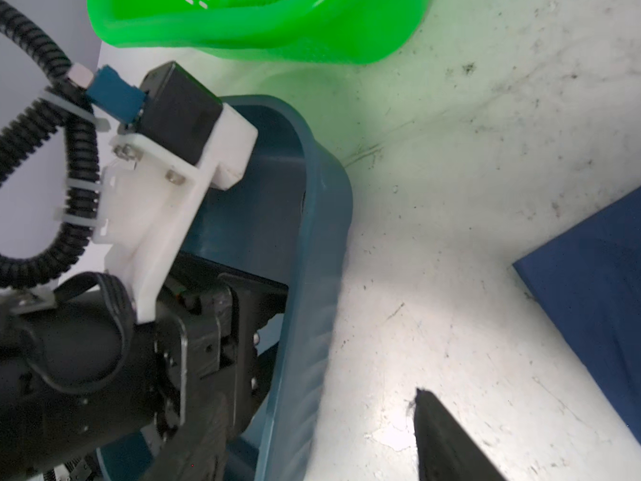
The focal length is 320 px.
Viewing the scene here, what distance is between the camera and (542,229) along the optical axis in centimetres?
15.2

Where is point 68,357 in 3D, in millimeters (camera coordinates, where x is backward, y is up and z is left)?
(-106, -36, 84)

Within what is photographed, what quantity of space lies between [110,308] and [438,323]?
0.500 ft

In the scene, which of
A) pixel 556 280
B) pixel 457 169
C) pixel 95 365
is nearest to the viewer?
pixel 95 365

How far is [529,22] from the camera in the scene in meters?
0.159

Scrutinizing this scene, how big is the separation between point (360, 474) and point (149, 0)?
13.81 inches

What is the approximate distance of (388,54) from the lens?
19.3 cm

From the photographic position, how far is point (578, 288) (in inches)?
5.56

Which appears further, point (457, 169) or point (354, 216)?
point (354, 216)

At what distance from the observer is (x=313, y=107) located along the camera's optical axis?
22.8 cm

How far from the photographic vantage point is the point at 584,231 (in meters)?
0.142

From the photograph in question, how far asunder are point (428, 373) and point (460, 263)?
0.190 feet

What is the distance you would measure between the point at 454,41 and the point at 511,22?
1.11 inches

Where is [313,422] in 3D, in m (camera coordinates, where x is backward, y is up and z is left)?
(-0.199, -0.103, 0.004)

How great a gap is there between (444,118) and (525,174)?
0.167 ft

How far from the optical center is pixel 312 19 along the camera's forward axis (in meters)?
0.115

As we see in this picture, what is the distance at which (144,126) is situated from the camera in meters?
0.114

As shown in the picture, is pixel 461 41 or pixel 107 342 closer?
pixel 107 342

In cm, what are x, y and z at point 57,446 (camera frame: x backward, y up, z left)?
(-10.4, -6.2, 8.5)

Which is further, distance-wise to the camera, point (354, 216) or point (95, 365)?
point (354, 216)

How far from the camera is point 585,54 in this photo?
0.481 feet

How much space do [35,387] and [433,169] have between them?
0.627 feet

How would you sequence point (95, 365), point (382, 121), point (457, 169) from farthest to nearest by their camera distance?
1. point (382, 121)
2. point (457, 169)
3. point (95, 365)
